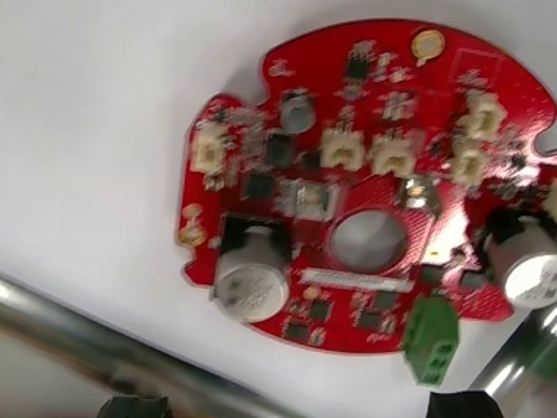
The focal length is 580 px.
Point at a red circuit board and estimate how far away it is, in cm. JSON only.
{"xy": [428, 103], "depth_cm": 12.3}
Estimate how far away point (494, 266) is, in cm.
13.1
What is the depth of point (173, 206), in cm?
14.1
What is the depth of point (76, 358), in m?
0.145
